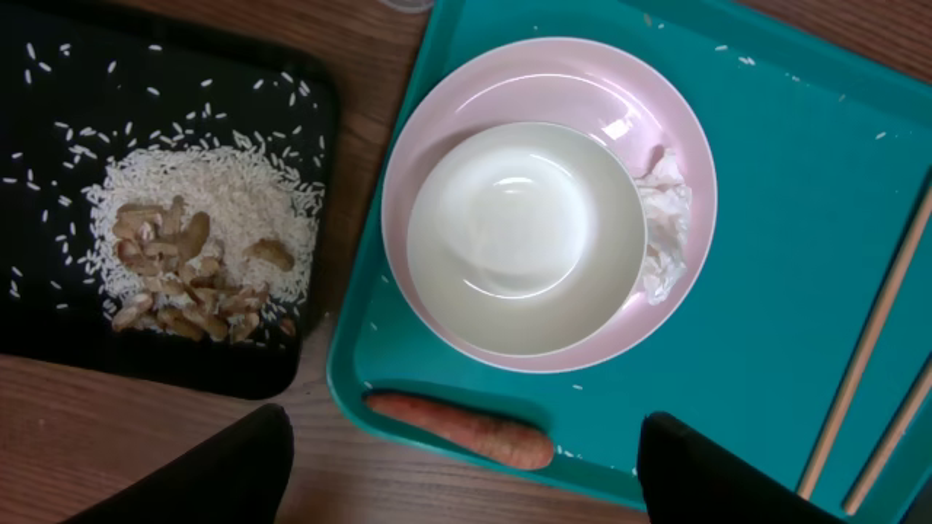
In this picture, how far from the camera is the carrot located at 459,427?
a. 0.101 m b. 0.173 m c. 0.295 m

c

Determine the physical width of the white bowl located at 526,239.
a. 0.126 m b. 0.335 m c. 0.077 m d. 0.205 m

a

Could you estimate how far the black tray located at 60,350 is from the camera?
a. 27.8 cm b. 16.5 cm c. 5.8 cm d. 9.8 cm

a

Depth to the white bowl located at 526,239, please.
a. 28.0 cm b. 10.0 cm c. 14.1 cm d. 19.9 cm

a

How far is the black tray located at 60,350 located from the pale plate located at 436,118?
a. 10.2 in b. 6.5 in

a

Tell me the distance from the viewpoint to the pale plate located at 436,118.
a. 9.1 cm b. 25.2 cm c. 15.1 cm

b

